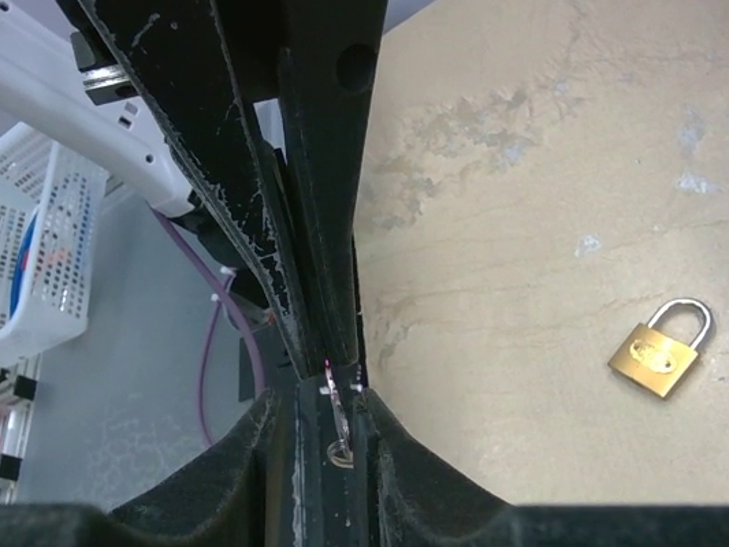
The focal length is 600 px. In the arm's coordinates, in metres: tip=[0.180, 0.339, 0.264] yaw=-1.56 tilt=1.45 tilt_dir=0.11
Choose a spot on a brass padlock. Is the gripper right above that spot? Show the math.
Brass padlock: pixel (653, 358)
Where the gripper would land: (601, 545)
Offset right in the image: about 0.052 m
Offset up in the image: about 0.092 m
Image right, in the arm's axes = (cos(yaw), sin(yaw)) = (cos(-1.56), sin(-1.56)) = (0.011, -1.000)
Image up, in the arm's axes = (-sin(yaw), cos(yaw)) = (1.000, 0.011)
Move = offset right * image right + offset up * image up = 0.052 * (0.011, -1.000) + 0.092 * (1.000, 0.011) = (0.093, -0.051) m
New position = tip + move = (0.180, 0.339) + (0.093, -0.051) = (0.273, 0.288) m
Distance to move = sqrt(0.093^2 + (-0.051)^2) = 0.106 m
Lined up (within 0.02 m)? 0.106 >= 0.02, so no
